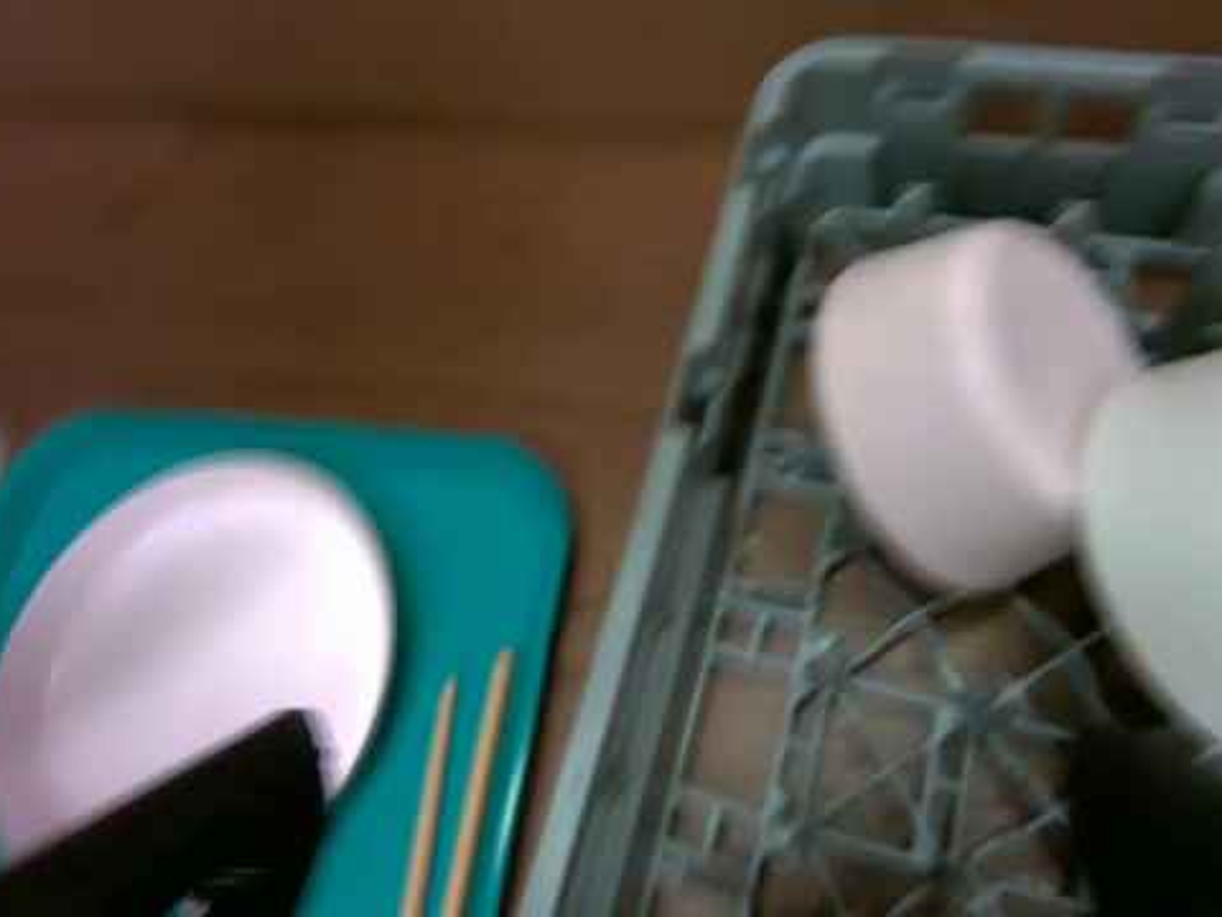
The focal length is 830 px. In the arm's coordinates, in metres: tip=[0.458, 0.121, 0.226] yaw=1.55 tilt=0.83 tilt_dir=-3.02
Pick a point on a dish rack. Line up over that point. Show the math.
Dish rack: at (831, 714)
Where the gripper would land: (787, 784)
Error right in the picture ≈ 0.016 m
Error up in the picture ≈ 0.025 m
Picture right, in the arm's axes = (cos(yaw), sin(yaw)) = (cos(1.55), sin(1.55)) = (0.021, 1.000)
Picture up, in the arm's axes = (-sin(yaw), cos(yaw)) = (-1.000, 0.021)
Move = error right · picture right + error up · picture up = 0.016 · (0.021, 1.000) + 0.025 · (-1.000, 0.021) = (-0.025, 0.017) m
New position = tip + move = (0.458, 0.121) + (-0.025, 0.017) = (0.433, 0.138) m
Length of the move = √((-0.025)² + 0.017²) = 0.030 m
Lined up before the move (within 0.02 m)? 0.030 ≥ 0.02, so no
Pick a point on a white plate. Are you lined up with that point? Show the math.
White plate: at (207, 612)
Where the gripper would land: (787, 784)
Error right in the picture ≈ -0.256 m
Error up in the picture ≈ 0.070 m
Picture right, in the arm's axes = (cos(yaw), sin(yaw)) = (cos(1.55), sin(1.55)) = (0.021, 1.000)
Picture up, in the arm's axes = (-sin(yaw), cos(yaw)) = (-1.000, 0.021)
Move = error right · picture right + error up · picture up = -0.256 · (0.021, 1.000) + 0.070 · (-1.000, 0.021) = (-0.075, -0.255) m
New position = tip + move = (0.458, 0.121) + (-0.075, -0.255) = (0.383, -0.134) m
Length of the move = √((-0.075)² + (-0.255)²) = 0.266 m
Lined up (within 0.02 m)? 0.266 ≥ 0.02, so no
